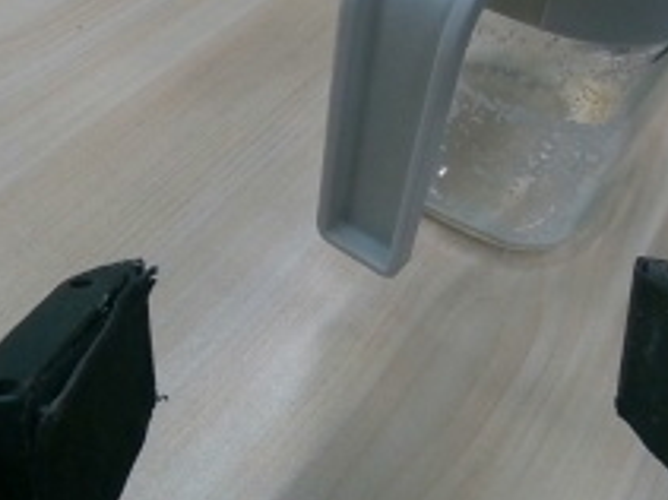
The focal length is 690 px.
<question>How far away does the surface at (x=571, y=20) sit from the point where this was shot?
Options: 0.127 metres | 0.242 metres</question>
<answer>0.127 metres</answer>
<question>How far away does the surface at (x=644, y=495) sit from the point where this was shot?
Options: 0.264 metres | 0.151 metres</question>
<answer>0.151 metres</answer>
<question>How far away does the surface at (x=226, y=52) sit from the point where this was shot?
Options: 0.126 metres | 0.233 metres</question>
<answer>0.233 metres</answer>
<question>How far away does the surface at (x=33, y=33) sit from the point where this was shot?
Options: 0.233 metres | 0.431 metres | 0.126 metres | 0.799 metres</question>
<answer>0.233 metres</answer>
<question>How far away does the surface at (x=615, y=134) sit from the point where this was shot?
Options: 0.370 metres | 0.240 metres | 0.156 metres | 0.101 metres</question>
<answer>0.156 metres</answer>
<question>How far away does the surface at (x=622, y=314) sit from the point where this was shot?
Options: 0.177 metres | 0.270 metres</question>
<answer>0.177 metres</answer>
